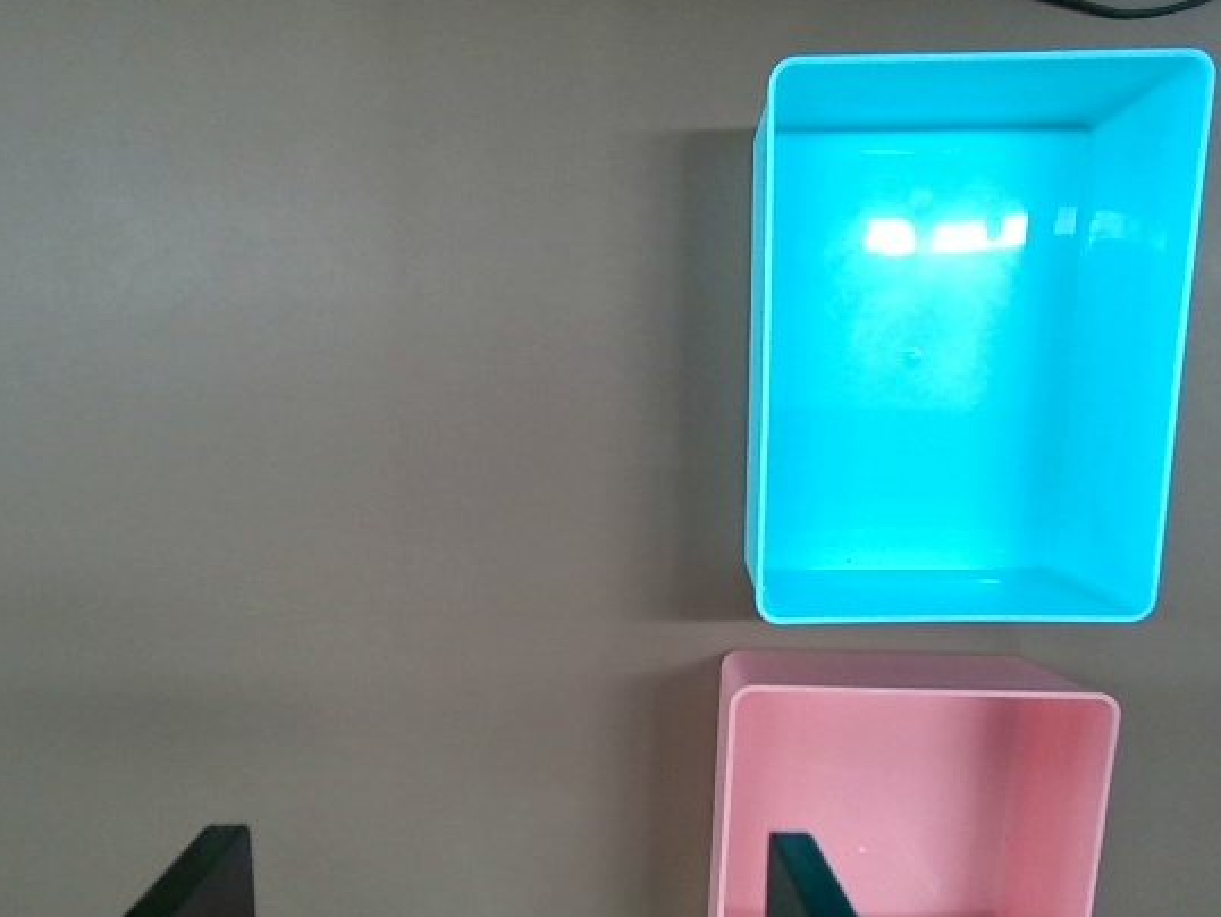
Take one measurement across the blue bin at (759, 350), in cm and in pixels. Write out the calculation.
Real span ≈ 32.4 cm
Edges: (973, 620), (985, 53)
Span in the image = √((985 − 973)² + (620 − 53)²) = 567 px
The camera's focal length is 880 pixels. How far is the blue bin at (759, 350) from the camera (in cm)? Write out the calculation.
Distance = focal length × real span / span in the image = 880 × 32.4 / 567 = 50.3 cm
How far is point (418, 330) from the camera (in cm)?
60.2
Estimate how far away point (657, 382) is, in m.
0.605
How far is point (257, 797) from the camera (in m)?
0.670
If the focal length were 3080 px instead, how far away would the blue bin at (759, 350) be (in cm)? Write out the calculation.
Distance = focal length × real span / span in the image = 3080 × 32.4 / 567 = 176.0 cm
